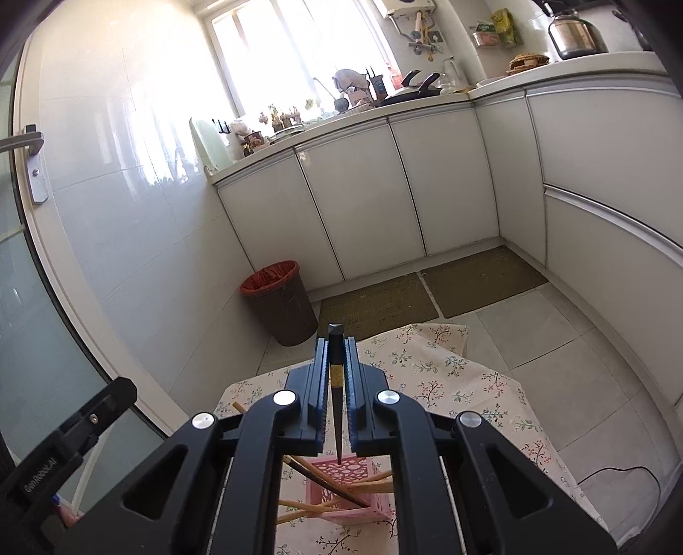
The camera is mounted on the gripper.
is the spot at (252, 187) further away than 20 inches from cam
yes
The holder near (345, 478) and the spot at (445, 275): which is further from the camera?
the spot at (445, 275)
Is the spot at (274, 340) more than 82 inches from where the picture was taken?
no
Let me know whether the spot at (162, 245) is farther from the camera than 40 inches.
no
Tell me the distance from the camera to the spot at (541, 231). In inches, please.
about 28.7 inches
The spot at (495, 287): more than 26 inches from the lens or not?
yes
How far away from the viewer does the spot at (510, 260) sit? In inches, please.
about 40.4 inches
What's the distance between the spot at (495, 287) and the holder near (345, 478)? In inches, please.
about 37.5 inches
